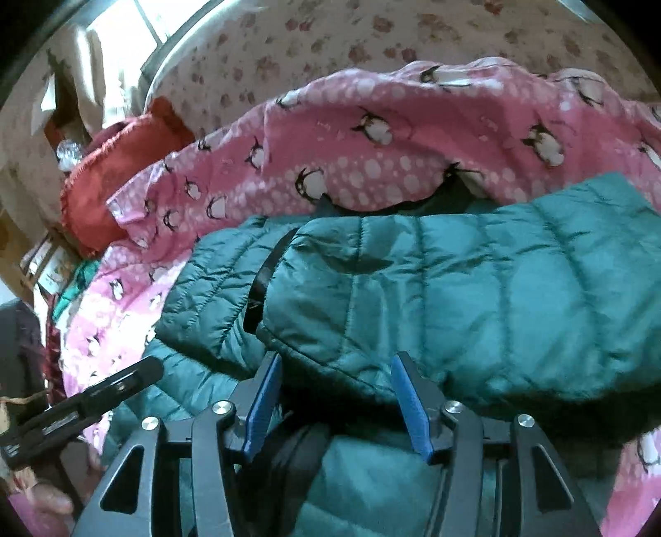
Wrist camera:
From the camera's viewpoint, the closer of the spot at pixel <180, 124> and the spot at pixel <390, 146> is the spot at pixel <390, 146>.
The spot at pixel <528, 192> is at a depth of 18.9 cm.
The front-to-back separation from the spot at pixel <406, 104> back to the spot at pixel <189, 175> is 19.1 cm.
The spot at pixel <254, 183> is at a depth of 34.4 cm.
